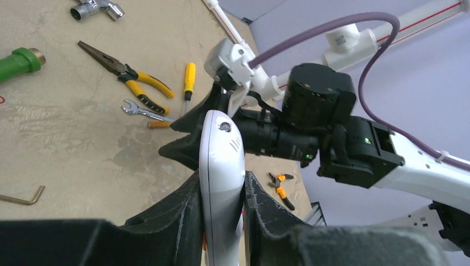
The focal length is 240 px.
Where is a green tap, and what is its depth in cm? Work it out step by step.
Position in the image: (25, 61)
Edges: (16, 49), (23, 72)
Size in the image = √((23 − 16)² + (72 − 49)²) = 24 px
True size ≈ 2.5 cm
Depth = focal length × true size ÷ size in the image = 240 × 2.5 ÷ 24 = 25.0 cm
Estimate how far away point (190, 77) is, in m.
0.495
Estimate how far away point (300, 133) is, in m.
0.281
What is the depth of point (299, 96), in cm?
23.6
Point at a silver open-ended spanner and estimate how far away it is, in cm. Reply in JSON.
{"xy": [134, 110], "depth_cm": 37.4}
